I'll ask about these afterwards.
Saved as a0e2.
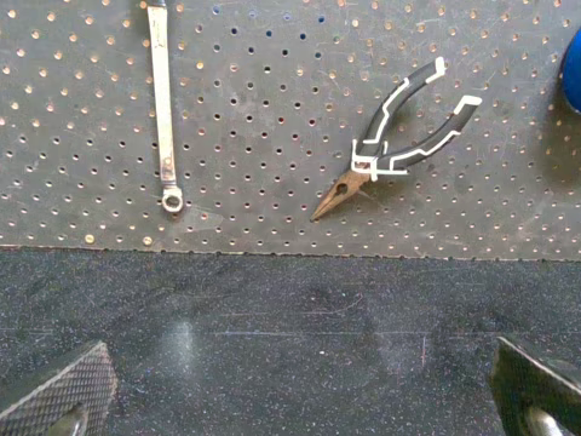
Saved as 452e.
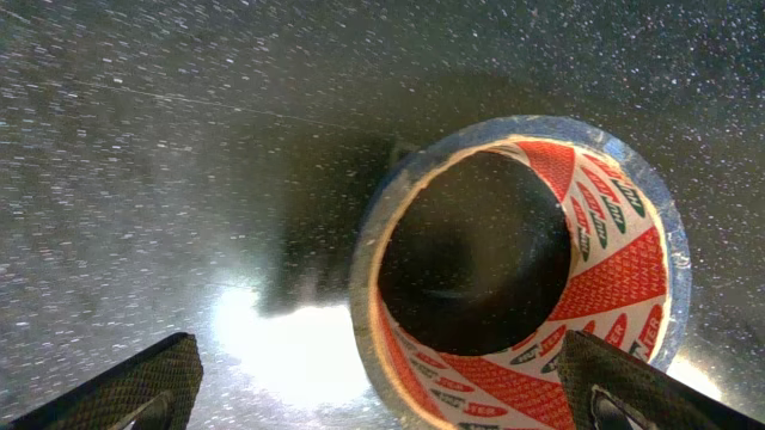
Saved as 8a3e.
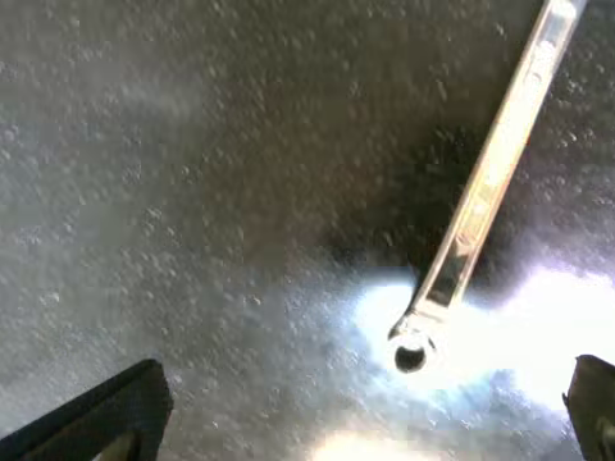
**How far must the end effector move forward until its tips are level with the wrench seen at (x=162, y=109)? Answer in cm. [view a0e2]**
23.5 centimeters

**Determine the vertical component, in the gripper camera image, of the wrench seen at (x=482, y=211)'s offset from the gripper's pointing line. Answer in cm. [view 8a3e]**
up by 1.5 centimeters

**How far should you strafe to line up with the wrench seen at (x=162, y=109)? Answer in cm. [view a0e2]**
left by 11.7 centimeters

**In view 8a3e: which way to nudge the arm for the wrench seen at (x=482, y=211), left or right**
right

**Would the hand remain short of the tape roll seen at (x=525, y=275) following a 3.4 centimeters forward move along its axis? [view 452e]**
yes

